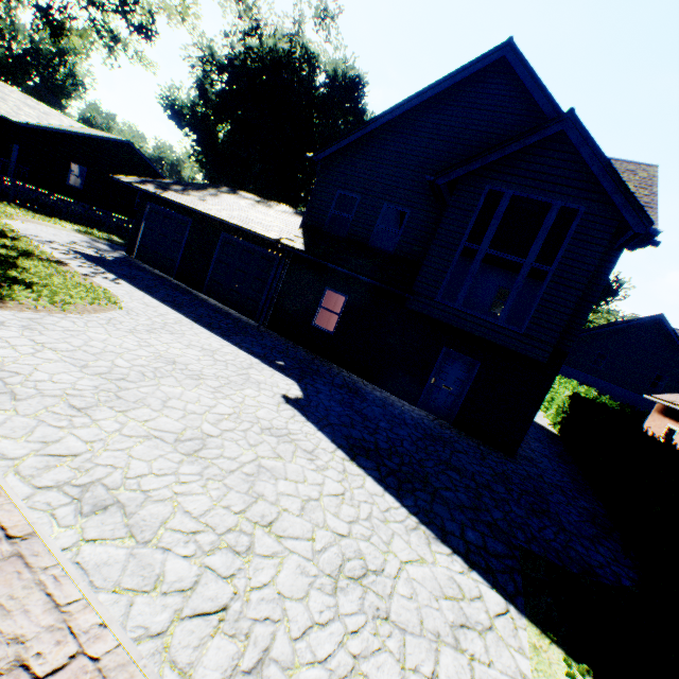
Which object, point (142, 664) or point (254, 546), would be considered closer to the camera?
point (142, 664)

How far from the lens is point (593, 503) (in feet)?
30.3

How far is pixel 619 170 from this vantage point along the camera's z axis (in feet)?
40.8

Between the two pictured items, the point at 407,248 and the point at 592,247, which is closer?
the point at 592,247

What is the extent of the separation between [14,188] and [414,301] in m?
22.8

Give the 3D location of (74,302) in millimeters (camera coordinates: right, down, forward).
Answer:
(-6603, -913, 8469)

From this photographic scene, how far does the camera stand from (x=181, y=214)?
644 inches

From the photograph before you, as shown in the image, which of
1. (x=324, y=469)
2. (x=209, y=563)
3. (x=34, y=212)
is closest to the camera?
(x=209, y=563)

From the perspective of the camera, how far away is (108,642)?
2459 mm

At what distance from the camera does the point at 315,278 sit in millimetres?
13211

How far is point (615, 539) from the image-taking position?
24.8 ft

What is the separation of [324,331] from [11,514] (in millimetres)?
10426

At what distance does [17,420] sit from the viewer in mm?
4133

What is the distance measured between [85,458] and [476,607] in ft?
16.4

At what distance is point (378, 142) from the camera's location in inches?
480

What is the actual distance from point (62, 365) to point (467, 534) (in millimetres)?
7236

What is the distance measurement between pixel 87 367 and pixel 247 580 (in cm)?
472

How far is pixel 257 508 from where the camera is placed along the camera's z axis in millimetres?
4273

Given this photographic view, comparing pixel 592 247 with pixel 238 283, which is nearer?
pixel 592 247

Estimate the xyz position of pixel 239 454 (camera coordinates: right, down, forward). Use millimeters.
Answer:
(-1535, 1763, 5199)

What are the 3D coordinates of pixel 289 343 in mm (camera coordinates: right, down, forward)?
(-1966, 145, 13242)

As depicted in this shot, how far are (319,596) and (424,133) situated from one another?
1288 cm

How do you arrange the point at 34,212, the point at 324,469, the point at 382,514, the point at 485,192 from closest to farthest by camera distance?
the point at 382,514 → the point at 324,469 → the point at 485,192 → the point at 34,212
